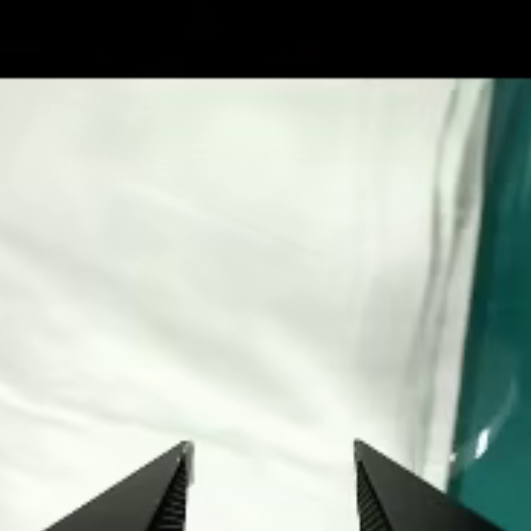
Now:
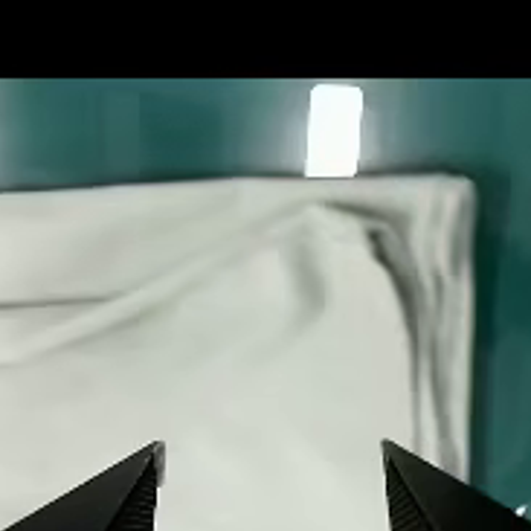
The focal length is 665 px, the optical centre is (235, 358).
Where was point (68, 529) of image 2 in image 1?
on the gripper
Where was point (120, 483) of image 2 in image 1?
on the gripper
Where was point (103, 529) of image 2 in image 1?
on the gripper
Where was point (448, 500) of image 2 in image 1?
on the gripper
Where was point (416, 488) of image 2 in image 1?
on the gripper
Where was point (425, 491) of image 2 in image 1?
on the gripper
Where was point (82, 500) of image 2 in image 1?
on the gripper
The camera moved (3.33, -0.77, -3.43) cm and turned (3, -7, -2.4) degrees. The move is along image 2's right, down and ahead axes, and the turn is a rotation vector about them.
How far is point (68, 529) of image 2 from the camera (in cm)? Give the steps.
Same point in image 1: it moves with the camera, so can't triangulate
Estimated depth ≈ 11.8 cm
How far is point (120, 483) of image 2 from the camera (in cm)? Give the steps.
Same point in image 1: it moves with the camera, so can't triangulate
Estimated depth ≈ 14.0 cm
